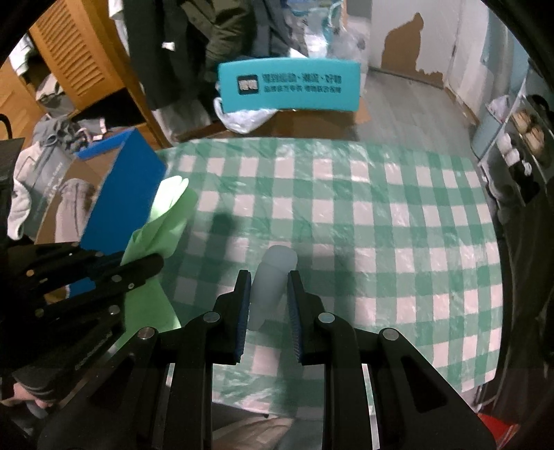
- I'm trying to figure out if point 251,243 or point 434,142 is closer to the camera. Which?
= point 251,243
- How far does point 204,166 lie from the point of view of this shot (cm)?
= 34.3
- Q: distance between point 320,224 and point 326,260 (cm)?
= 5.1
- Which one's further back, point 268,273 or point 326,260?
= point 326,260
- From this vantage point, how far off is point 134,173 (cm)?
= 27.4
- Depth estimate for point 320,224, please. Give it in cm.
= 28.8
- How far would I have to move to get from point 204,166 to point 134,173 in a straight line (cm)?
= 12.1
